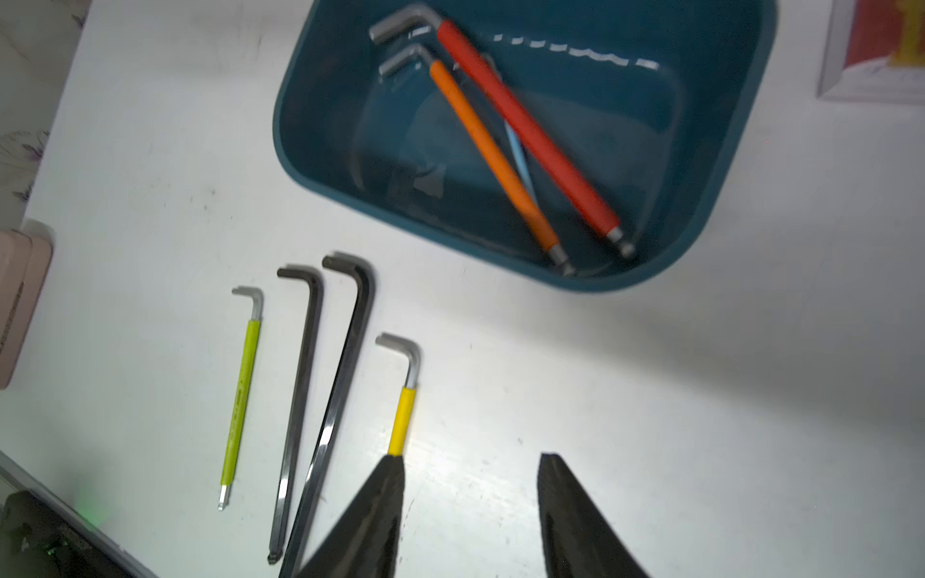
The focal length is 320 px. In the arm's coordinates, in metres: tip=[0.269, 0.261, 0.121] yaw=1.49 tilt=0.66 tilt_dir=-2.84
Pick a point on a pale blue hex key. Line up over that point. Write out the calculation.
Pale blue hex key: at (515, 145)
Spot straight below the gripper: (514, 400)
Gap right in the image ≈ 0.003 m
Gap up in the image ≈ 0.158 m
Image right, in the arm's axes = (cos(yaw), sin(yaw)) = (cos(1.49), sin(1.49)) = (0.081, 0.997)
Image up, in the arm's axes = (-sin(yaw), cos(yaw)) = (-0.997, 0.081)
Move = gap right * image right + gap up * image up = 0.003 * (0.081, 0.997) + 0.158 * (-0.997, 0.081) = (-0.157, 0.016) m
Target = tip + move = (0.269, 0.261) + (-0.157, 0.016) = (0.112, 0.277) m
Length of the move = sqrt((-0.157)^2 + 0.016^2) = 0.158 m
Lined up to begin with (within 0.02 m)? 0.158 >= 0.02, so no
